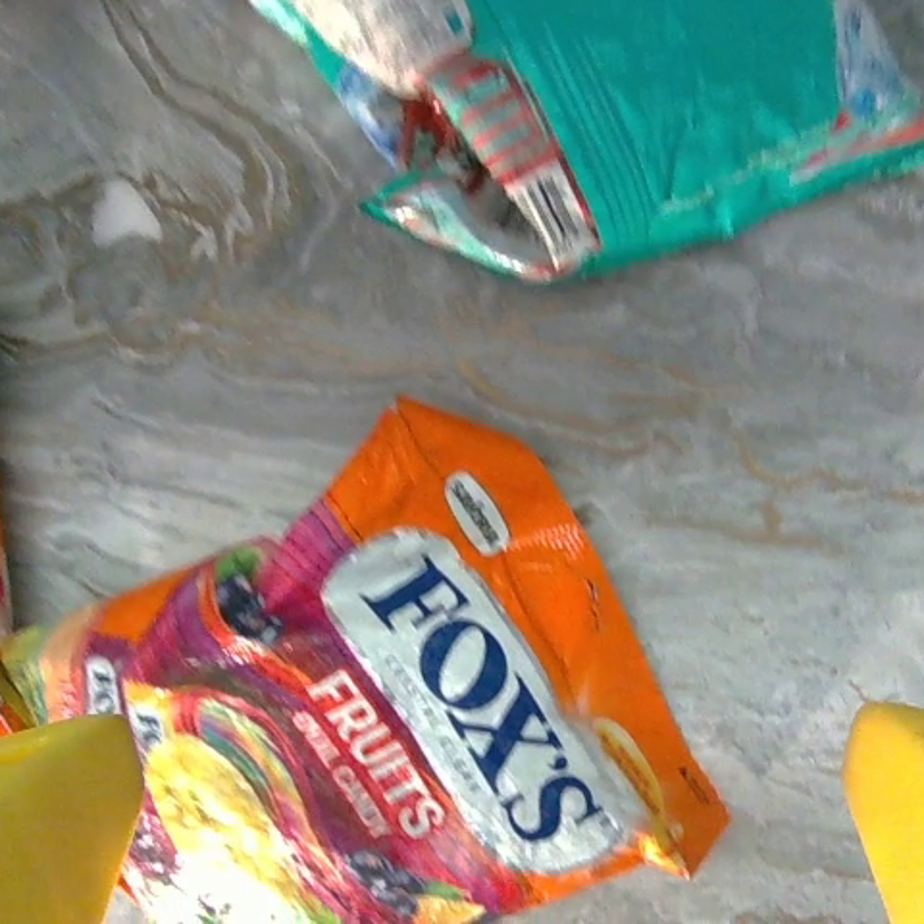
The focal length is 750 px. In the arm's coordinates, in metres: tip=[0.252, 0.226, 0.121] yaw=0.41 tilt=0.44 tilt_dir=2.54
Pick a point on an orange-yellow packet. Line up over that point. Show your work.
Orange-yellow packet: pixel (399, 713)
Going straight down, the gripper lands at: (583, 578)
Offset right in the image ≈ -0.039 m
Offset up in the image ≈ -0.027 m
Image right, in the arm's axes = (cos(yaw), sin(yaw)) = (cos(0.41), sin(0.41)) = (0.917, 0.399)
Image up, in the arm's axes = (-sin(yaw), cos(yaw)) = (-0.399, 0.917)
Move = offset right × image right + offset up × image up = -0.039 × (0.917, 0.399) + (-0.027) × (-0.399, 0.917) = (-0.025, -0.040) m
Goal = tip + move = (0.252, 0.226) + (-0.025, -0.040) = (0.227, 0.186) m
Distance to move = √((-0.025)² + (-0.040)²) = 0.047 m
Lined up to begin with (within 0.02 m)? 0.047 ≥ 0.02, so no
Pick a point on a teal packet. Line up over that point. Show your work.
Teal packet: pixel (566, 139)
Going straight down, the gripper lands at: (583, 578)
Offset right in the image ≈ 0.002 m
Offset up in the image ≈ 0.094 m
Image right, in the arm's axes = (cos(yaw), sin(yaw)) = (cos(0.41), sin(0.41)) = (0.917, 0.399)
Image up, in the arm's axes = (-sin(yaw), cos(yaw)) = (-0.399, 0.917)
Move = offset right × image right + offset up × image up = 0.002 × (0.917, 0.399) + 0.094 × (-0.399, 0.917) = (-0.036, 0.087) m
Goal = tip + move = (0.252, 0.226) + (-0.036, 0.087) = (0.216, 0.313) m
Distance to move = √((-0.036)² + 0.087²) = 0.094 m
Lined up to begin with (within 0.02 m)? 0.094 ≥ 0.02, so no
